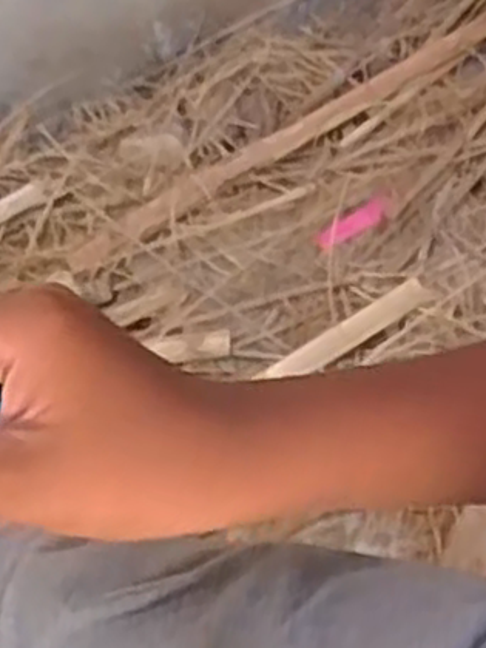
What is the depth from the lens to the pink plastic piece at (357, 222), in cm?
109.3
